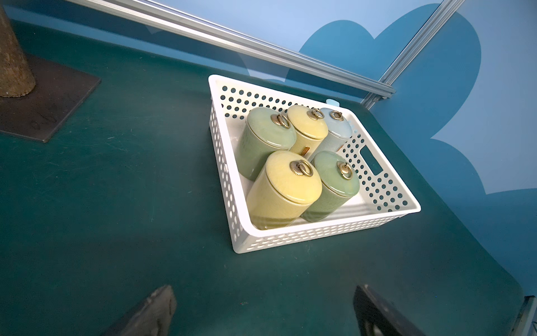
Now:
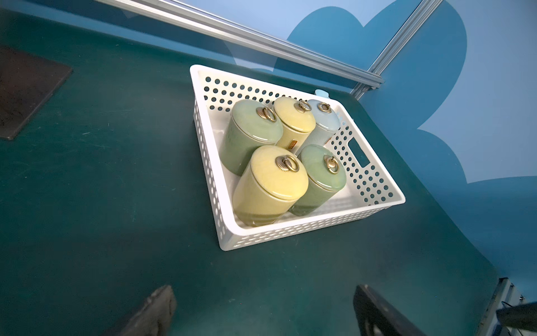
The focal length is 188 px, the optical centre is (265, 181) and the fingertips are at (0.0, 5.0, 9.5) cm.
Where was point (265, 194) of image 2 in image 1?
[279, 197]
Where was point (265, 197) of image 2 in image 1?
[279, 201]
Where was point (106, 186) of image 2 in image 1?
[127, 187]
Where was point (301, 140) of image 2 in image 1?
[313, 147]
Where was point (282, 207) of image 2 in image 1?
[296, 211]
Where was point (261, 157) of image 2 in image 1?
[276, 162]
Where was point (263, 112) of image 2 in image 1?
[277, 119]
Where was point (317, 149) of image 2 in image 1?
[330, 155]
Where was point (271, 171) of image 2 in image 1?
[285, 175]
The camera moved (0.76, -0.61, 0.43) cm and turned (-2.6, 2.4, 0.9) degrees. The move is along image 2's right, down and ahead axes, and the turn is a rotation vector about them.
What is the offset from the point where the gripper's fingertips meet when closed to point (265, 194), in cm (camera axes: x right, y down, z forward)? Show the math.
Same point in image 1: (279, 197)
Lens distortion: small
Without the rotation = (279, 197) rotated by (2.6, -2.4, -0.9) degrees = (271, 188)
Shift in x = 271 - 265 = 6 px, too small to triangulate
Depth ≈ 21.1 cm
Right of the camera ≈ 0.0 cm
Down from the camera ≈ 1.3 cm
Offset = (right, down, depth) - fingertips = (0.0, 1.3, 21.1) - (0.0, 5.0, 9.5) = (0.0, -3.7, 11.6) cm
If I closed now, would that point be between the fingertips? no
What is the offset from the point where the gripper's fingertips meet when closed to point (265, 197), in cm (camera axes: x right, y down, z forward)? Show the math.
Same point in image 1: (279, 201)
Lens distortion: small
Without the rotation = (279, 201) rotated by (2.6, -2.4, -0.9) degrees = (271, 192)
Shift in x = 271 - 265 = 6 px, too small to triangulate
Depth ≈ 21.4 cm
Right of the camera ≈ 0.1 cm
Down from the camera ≈ 1.7 cm
Offset = (right, down, depth) - fingertips = (0.1, 1.7, 21.4) - (0.0, 5.0, 9.5) = (0.1, -3.3, 11.9) cm
If I closed now, would that point be between the fingertips? no
